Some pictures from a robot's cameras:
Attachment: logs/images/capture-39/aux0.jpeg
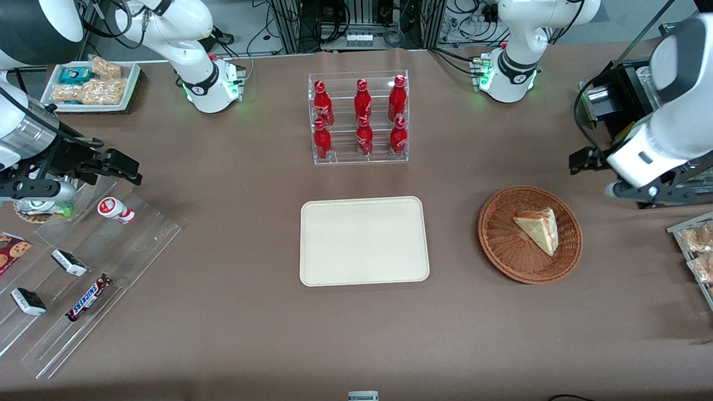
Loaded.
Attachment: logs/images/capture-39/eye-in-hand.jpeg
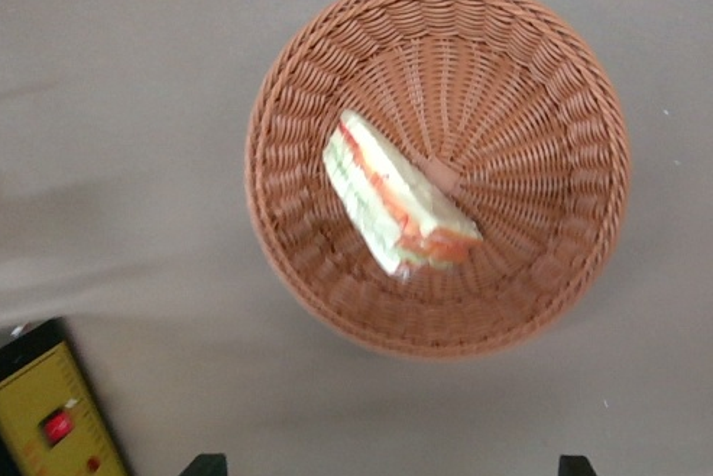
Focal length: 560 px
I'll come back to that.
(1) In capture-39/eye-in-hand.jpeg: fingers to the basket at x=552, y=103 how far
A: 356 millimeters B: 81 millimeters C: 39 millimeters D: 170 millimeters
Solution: A
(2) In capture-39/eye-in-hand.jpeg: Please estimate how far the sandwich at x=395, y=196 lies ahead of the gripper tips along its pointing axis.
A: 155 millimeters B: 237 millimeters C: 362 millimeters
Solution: B
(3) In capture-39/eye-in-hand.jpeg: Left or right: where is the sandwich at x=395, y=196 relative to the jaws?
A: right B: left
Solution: B
